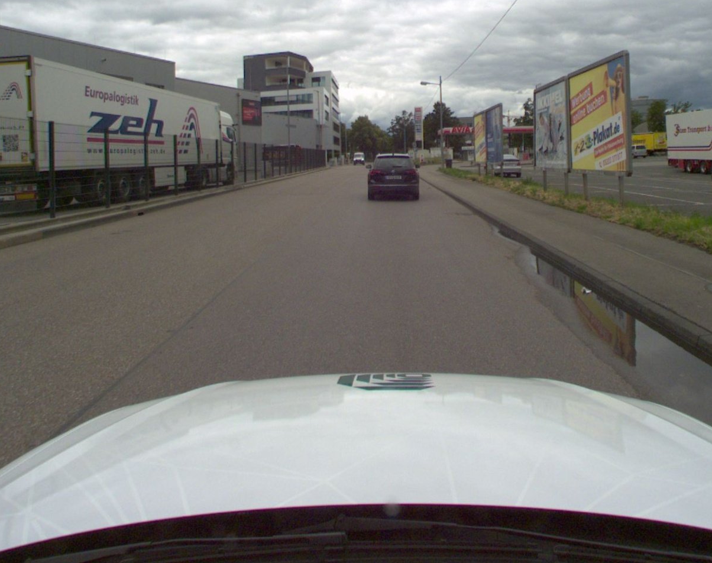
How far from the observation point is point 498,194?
19510mm

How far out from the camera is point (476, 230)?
38.6ft

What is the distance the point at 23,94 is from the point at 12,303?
31.7 ft

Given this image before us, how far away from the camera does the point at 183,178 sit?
916 inches

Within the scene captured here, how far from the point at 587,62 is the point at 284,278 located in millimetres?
10505

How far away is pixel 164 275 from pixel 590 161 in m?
11.2

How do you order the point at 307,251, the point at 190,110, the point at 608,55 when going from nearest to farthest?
the point at 307,251 < the point at 608,55 < the point at 190,110

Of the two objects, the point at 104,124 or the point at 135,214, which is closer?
the point at 135,214

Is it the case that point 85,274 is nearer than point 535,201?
Yes

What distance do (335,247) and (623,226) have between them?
17.5 ft

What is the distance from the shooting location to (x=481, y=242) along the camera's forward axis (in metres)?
10.1

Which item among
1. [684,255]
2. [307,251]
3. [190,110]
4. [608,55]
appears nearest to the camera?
[684,255]

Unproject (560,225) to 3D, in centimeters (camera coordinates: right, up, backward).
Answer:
(392, 105, -1082)

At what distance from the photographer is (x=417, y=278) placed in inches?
285

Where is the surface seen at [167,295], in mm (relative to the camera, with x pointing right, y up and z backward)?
(-2098, -120, -6697)

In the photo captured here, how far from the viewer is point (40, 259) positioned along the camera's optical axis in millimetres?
9107

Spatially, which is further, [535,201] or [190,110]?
[190,110]

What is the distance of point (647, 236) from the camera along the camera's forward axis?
916cm

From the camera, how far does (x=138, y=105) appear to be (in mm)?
19194

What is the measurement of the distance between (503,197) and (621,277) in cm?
1174

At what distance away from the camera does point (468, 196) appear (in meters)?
19.1

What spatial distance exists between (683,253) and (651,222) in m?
2.57

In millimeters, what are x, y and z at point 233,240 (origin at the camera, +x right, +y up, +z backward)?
(-2259, 785, -10794)
